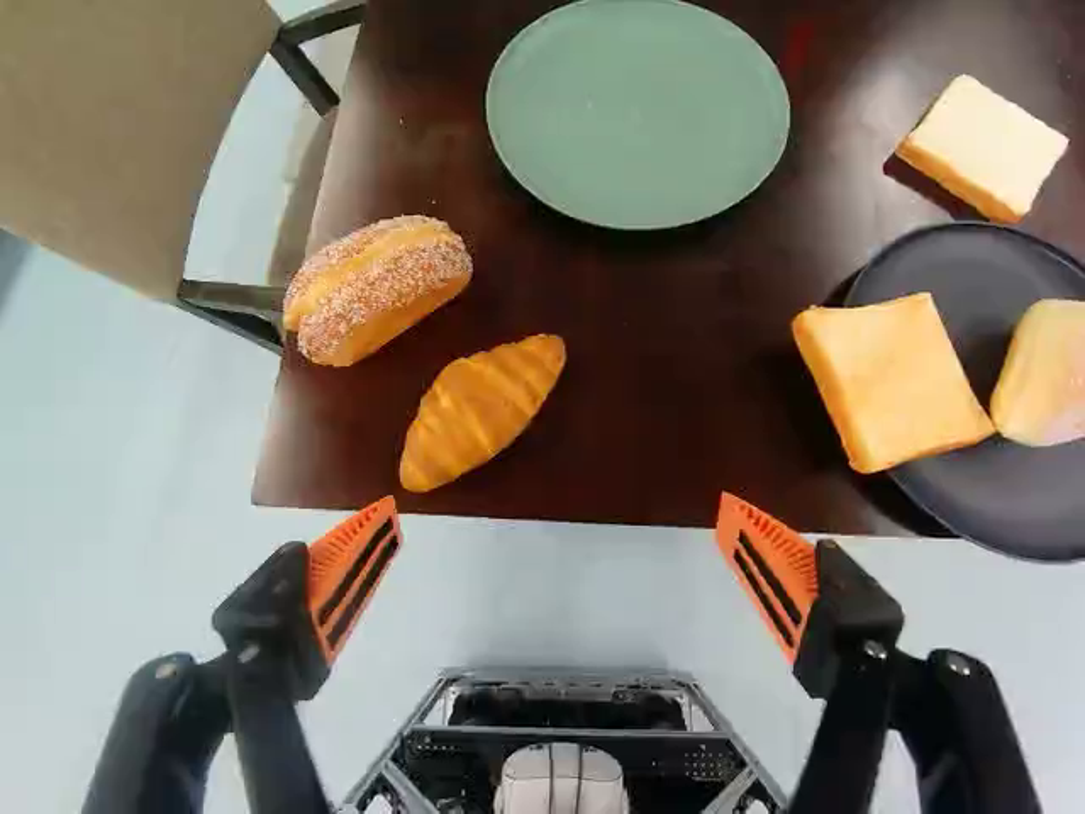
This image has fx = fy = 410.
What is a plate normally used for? It is used for holding or serving food.
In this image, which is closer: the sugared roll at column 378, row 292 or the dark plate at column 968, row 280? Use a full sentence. In the depth comparison of the sugared roll at column 378, row 292 and the dark plate at column 968, row 280, the closer one is the sugared roll.
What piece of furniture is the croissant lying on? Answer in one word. Table
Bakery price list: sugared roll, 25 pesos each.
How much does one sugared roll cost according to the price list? 25 pesos
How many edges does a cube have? A cube has twelve edges.
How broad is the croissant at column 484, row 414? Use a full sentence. In reality, the croissant at column 484, row 414 is 6.5 cm wide.
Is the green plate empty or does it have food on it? The green plate is empty.
